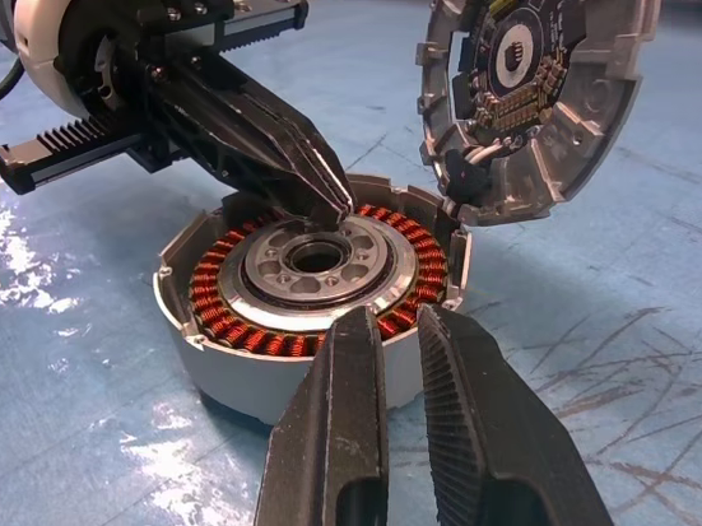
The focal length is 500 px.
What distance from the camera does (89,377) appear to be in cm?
16.0

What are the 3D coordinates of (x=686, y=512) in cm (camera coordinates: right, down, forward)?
(7.8, 5.8, 11.6)

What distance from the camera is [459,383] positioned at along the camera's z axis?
0.07 m

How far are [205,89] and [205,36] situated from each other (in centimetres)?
2.3

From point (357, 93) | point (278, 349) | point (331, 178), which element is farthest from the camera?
point (357, 93)

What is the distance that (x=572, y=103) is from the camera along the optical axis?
11.6 centimetres

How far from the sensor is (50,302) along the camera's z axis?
0.636ft

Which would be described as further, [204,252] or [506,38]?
[204,252]

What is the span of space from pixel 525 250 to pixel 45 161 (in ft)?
0.57

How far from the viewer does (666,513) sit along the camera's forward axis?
0.12 metres

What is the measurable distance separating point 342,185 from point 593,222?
12.1 centimetres

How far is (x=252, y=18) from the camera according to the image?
0.587 feet

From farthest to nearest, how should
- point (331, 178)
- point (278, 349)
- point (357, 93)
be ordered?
1. point (357, 93)
2. point (331, 178)
3. point (278, 349)

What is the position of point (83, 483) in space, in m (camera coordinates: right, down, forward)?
(-0.071, 0.059, 0.131)

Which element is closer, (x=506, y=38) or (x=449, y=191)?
(x=506, y=38)

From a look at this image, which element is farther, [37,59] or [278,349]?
[37,59]

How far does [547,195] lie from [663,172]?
164 mm

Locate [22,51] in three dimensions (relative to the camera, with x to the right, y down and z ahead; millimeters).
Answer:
(-116, -74, 173)

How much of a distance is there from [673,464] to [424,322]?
8.3 cm

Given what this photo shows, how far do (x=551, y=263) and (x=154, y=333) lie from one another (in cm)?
14.9

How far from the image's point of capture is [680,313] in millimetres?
167

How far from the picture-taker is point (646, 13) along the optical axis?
0.10m

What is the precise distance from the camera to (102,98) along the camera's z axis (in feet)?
0.57
